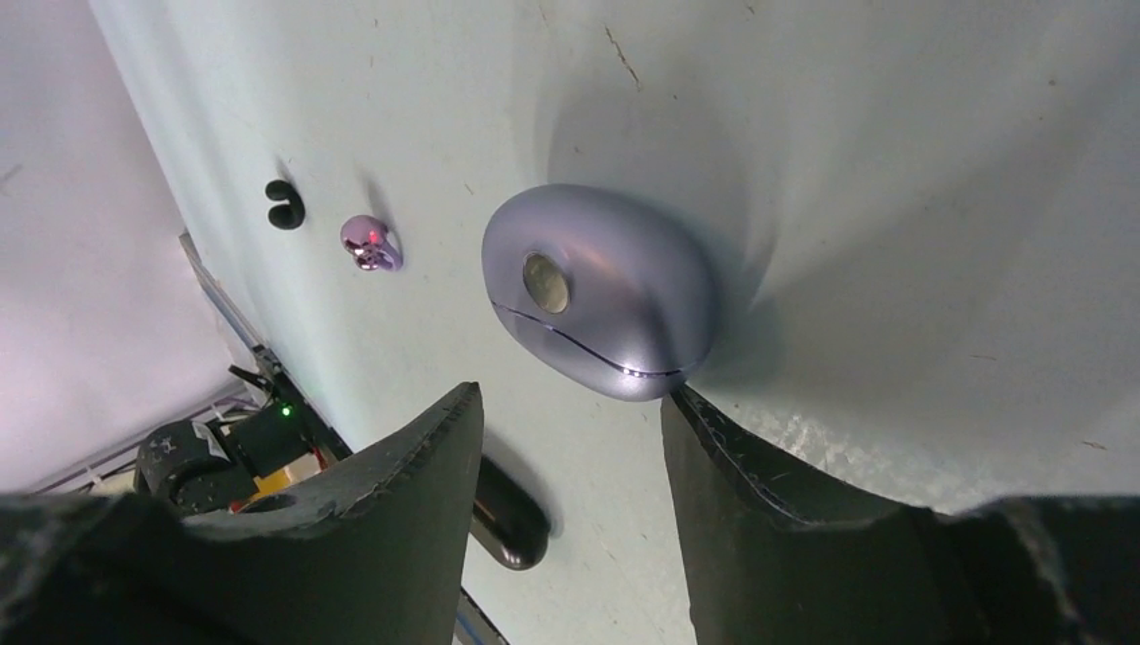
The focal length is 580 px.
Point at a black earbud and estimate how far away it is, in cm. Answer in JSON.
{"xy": [287, 214], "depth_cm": 31.2}
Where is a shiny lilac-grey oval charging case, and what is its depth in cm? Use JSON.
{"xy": [600, 278], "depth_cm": 11.7}
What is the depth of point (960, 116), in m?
0.08
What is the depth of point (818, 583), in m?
0.06
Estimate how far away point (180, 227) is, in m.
0.71
